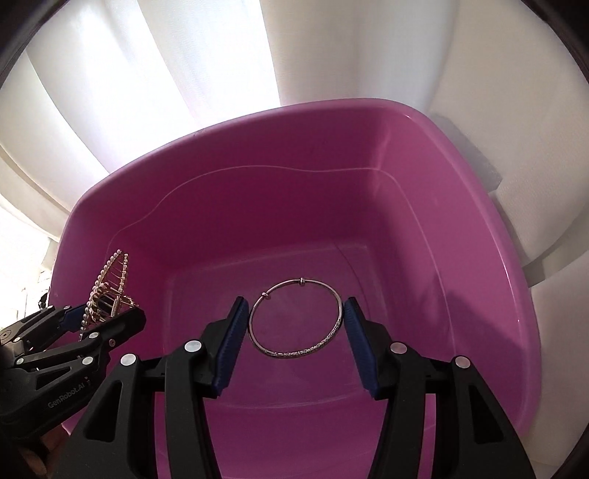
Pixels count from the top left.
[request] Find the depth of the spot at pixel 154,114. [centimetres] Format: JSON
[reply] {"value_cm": 19.5}
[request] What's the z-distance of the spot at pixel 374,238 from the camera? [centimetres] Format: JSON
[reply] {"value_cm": 26.3}
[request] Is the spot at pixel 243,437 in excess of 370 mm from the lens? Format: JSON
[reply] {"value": false}
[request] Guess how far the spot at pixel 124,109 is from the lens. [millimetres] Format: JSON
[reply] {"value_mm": 172}
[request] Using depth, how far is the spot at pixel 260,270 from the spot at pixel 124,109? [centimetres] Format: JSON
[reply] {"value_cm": 27.9}
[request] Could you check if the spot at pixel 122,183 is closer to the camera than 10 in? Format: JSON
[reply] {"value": true}
